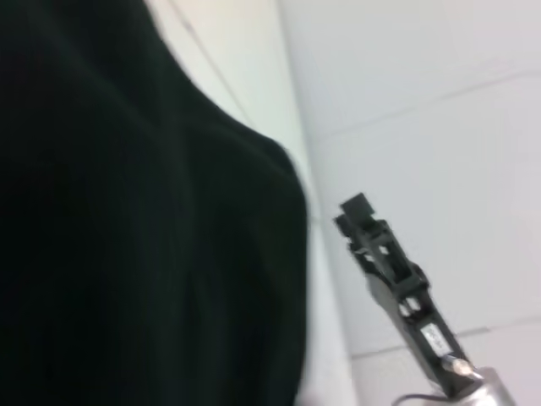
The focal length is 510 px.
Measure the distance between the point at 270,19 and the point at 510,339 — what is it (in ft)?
1.95

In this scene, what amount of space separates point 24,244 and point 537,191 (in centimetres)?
73.7

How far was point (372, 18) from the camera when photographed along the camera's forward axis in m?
0.89

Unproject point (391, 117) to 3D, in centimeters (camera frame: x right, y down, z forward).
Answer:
(20.5, -14.4, 83.3)

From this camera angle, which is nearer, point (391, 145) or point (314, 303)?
point (314, 303)

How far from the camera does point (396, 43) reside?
86.3cm

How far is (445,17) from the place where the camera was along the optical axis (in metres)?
0.85

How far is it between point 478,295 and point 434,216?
12.8cm

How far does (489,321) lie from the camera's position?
70.6cm

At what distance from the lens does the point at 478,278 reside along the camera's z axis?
0.73 meters

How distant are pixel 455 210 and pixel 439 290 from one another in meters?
0.12

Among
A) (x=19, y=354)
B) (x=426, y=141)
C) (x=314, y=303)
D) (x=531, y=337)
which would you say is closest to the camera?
(x=19, y=354)

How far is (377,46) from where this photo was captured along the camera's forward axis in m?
0.87

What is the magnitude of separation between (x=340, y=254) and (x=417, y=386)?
211 mm

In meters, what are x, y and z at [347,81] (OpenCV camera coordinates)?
(0.139, -0.211, 0.874)

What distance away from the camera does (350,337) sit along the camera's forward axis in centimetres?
74.9

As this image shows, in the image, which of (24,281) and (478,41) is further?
(478,41)

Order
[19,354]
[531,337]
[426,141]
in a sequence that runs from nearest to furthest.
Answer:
[19,354] → [531,337] → [426,141]

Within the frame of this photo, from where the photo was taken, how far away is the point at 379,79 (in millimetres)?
856

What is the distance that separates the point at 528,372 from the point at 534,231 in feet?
0.62

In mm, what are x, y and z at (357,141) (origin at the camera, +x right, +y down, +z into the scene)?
(151, -105, 840)

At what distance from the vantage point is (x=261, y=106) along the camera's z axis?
1.918ft

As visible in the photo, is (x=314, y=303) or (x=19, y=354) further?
(x=314, y=303)
